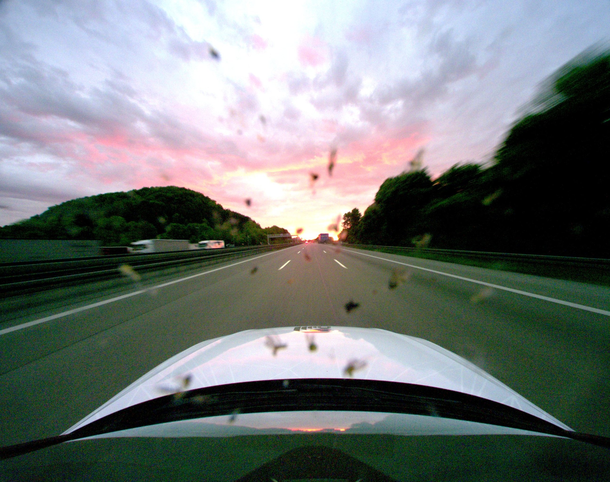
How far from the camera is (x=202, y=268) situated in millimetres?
15372

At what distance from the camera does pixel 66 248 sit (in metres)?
30.6

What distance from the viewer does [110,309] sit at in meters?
5.85

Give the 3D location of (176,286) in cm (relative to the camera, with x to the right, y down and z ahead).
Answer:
(-511, 179, 880)

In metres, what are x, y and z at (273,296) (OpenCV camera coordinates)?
(-1.04, 1.64, 6.64)

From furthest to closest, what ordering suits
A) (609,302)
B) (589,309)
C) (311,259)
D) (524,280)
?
(311,259)
(524,280)
(609,302)
(589,309)

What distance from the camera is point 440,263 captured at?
14174 millimetres

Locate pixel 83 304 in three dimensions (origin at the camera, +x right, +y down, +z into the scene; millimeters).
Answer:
(-6330, 1807, 6400)

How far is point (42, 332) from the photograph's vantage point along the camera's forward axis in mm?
4280

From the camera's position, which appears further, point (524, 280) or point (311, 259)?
point (311, 259)

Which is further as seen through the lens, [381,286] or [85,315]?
[381,286]

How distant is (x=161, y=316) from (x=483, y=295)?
26.3 ft

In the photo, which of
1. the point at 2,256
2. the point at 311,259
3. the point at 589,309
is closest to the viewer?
the point at 589,309

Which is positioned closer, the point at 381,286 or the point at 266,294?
the point at 266,294

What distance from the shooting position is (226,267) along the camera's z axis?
1566 centimetres

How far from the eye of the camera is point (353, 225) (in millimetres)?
71303

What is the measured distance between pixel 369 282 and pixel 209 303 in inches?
216

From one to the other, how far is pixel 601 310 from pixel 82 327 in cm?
1046

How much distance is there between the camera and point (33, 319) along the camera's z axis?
16.9ft

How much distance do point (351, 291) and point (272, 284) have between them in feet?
10.2

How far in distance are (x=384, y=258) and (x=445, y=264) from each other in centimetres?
562

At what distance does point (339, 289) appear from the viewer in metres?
7.46

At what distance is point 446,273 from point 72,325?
1227 cm
